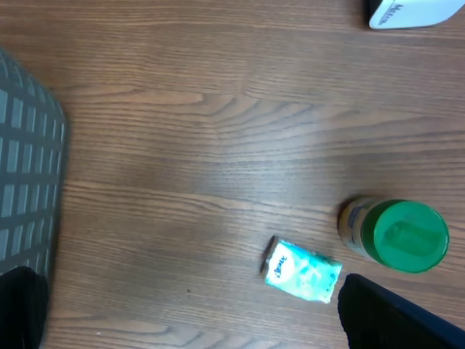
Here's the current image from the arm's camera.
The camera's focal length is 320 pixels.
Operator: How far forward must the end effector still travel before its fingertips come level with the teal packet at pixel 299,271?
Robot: Around 19.1cm forward.
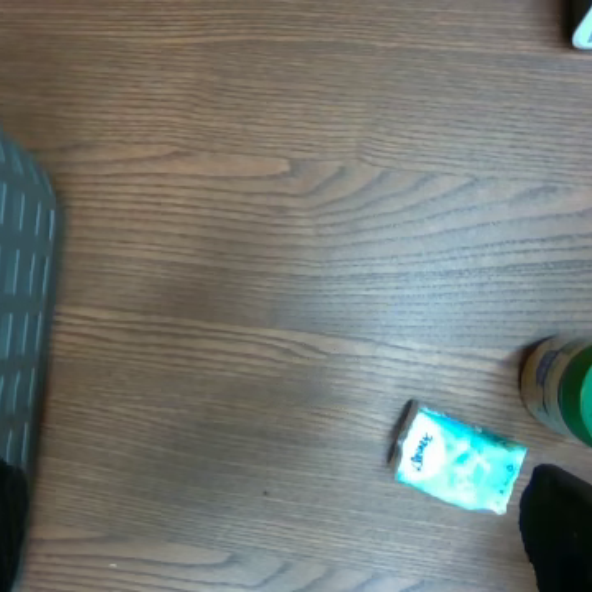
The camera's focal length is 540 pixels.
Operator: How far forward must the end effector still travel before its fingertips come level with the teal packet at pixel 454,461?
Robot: Around 19.1cm forward.
